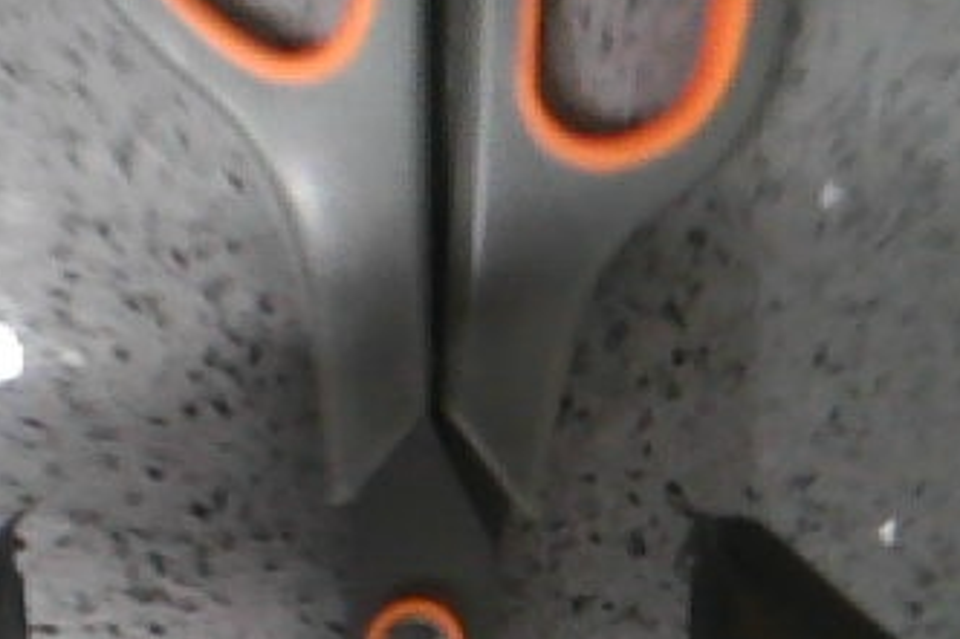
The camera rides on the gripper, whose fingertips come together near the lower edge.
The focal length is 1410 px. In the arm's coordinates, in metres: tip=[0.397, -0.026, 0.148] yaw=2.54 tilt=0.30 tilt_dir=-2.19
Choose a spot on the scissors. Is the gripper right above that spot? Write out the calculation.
Scissors: at (458, 218)
Spot straight below the gripper: (360, 529)
Error right in the image: about 0.011 m
Error up in the image: about 0.033 m
Image right, in the arm's axes = (cos(yaw), sin(yaw)) = (cos(2.54), sin(2.54)) = (-0.824, 0.566)
Image up, in the arm's axes = (-sin(yaw), cos(yaw)) = (-0.566, -0.824)
Move = error right * image right + error up * image up = 0.011 * (-0.824, 0.566) + 0.033 * (-0.566, -0.824) = (-0.028, -0.021) m
Target = tip + move = (0.397, -0.026) + (-0.028, -0.021) = (0.369, -0.047) m
Distance to move = sqrt((-0.028)^2 + (-0.021)^2) = 0.035 m
Lined up (within 0.02 m)? 0.035 >= 0.02, so no
